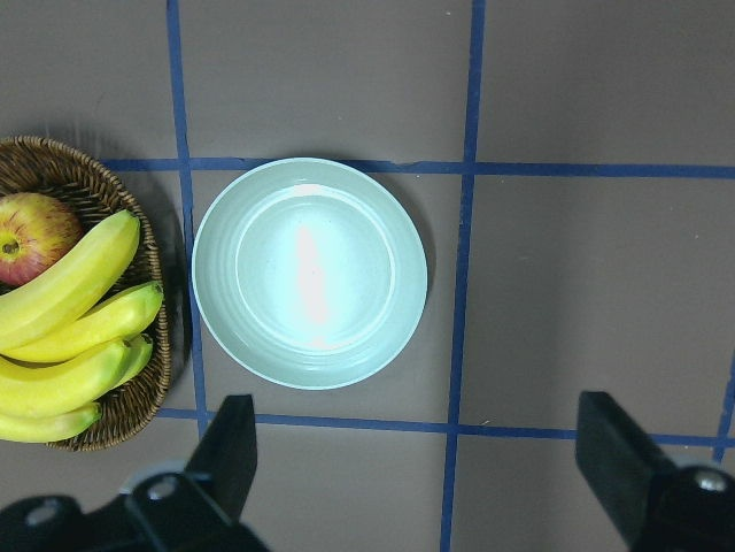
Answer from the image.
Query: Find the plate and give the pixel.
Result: <222, 324>
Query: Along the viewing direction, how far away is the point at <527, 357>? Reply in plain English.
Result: The estimated depth of the point at <527, 357> from the camera is 0.473 m.
